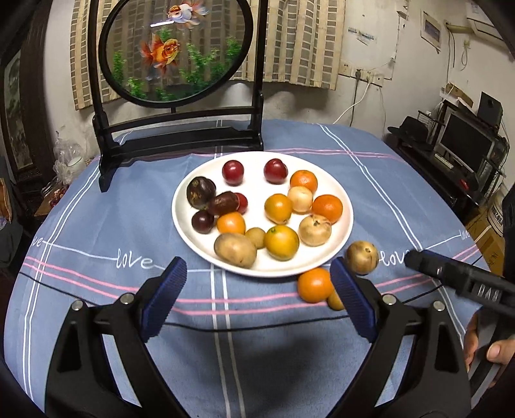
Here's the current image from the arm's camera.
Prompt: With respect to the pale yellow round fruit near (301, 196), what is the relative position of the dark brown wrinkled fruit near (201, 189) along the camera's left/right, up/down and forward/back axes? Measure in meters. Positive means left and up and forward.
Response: (0.137, 0.009, -0.008)

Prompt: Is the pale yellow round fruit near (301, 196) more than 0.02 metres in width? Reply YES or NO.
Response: YES

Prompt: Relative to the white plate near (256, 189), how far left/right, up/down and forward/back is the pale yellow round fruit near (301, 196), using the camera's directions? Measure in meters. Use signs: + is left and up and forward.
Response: (-0.062, -0.014, -0.060)

